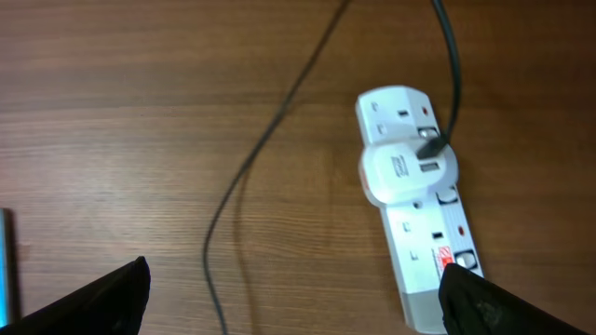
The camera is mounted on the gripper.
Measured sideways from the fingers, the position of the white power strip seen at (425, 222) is 10 centimetres to the right.
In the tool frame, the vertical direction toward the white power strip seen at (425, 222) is down.
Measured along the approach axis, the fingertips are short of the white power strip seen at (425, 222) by 13 centimetres.
